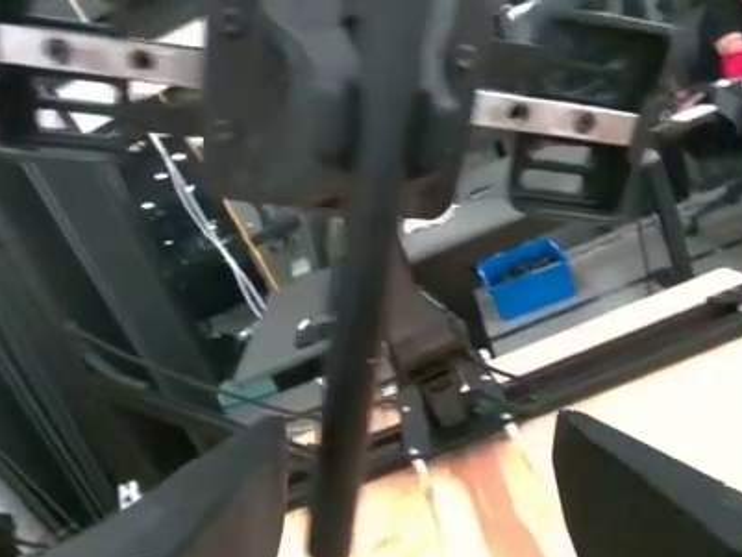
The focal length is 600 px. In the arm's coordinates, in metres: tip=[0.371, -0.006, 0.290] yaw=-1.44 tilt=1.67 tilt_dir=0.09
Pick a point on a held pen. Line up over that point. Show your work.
Held pen: at (356, 315)
Spot straight below the gripper: (419, 436)
Error right in the image ≈ -0.001 m
Error up in the image ≈ -0.003 m
Image right, in the arm's axes = (cos(yaw), sin(yaw)) = (cos(-1.44), sin(-1.44)) = (0.130, -0.991)
Image up, in the arm's axes = (-sin(yaw), cos(yaw)) = (0.991, 0.130)
Move = error right * image right + error up * image up = -0.001 * (0.130, -0.991) + (-0.003) * (0.991, 0.130) = (-0.003, 0.001) m
New position = tip + move = (0.371, -0.006) + (-0.003, 0.001) = (0.368, -0.005) m
Length of the move = sqrt((-0.003)^2 + 0.001^2) = 0.003 m
Lined up to begin with (within 0.02 m)? 0.003 < 0.02, so yes
